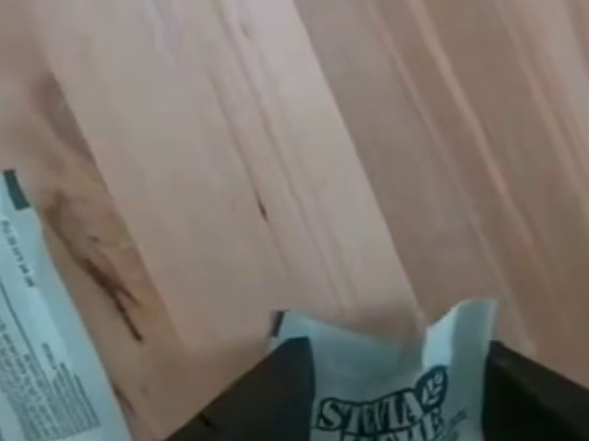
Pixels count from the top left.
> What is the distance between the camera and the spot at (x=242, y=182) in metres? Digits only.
0.117
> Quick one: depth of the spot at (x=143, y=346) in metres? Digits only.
0.121
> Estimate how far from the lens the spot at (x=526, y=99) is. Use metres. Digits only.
0.112
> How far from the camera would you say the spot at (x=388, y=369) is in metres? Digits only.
0.116
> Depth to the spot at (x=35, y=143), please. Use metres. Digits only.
0.119
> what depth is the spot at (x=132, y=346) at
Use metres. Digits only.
0.121
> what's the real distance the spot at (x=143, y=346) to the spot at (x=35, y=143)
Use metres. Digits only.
0.045
